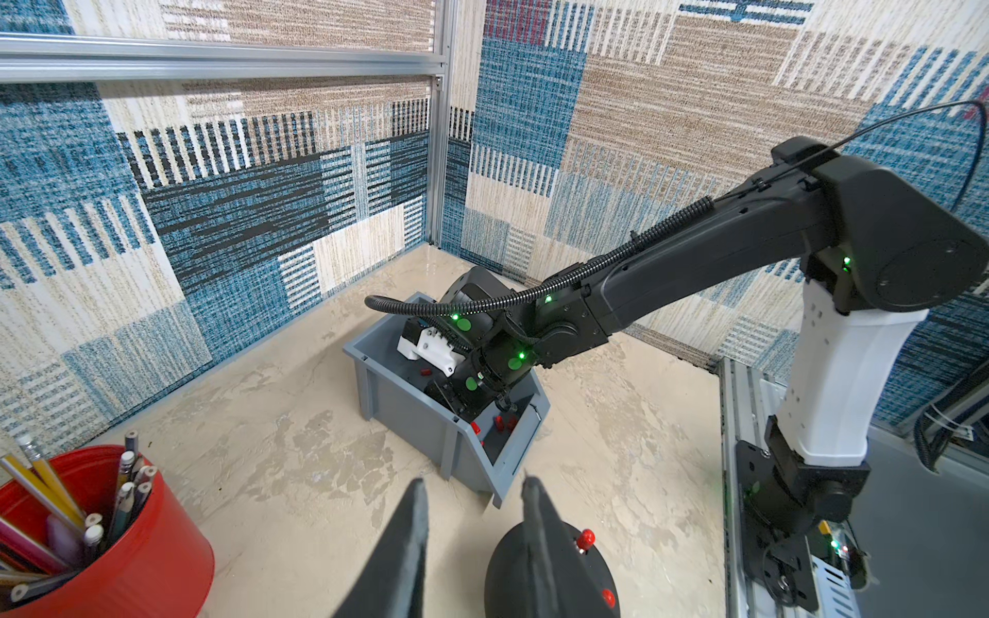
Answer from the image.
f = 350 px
From the fingertips, the distance to the grey bin at x=486, y=466 comes to 30.9 cm.
